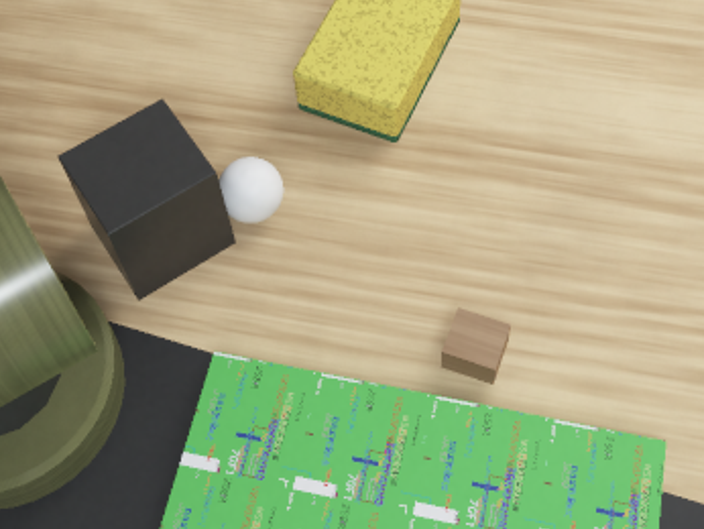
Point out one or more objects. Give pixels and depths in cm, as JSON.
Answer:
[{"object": "ball", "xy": [251, 190], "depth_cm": 68.6}, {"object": "box", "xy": [149, 198], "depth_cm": 63.3}]

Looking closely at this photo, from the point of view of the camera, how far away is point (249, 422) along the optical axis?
647 millimetres

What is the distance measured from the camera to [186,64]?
776 millimetres

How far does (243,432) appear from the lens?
0.644 metres

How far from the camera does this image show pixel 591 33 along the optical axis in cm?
77.2
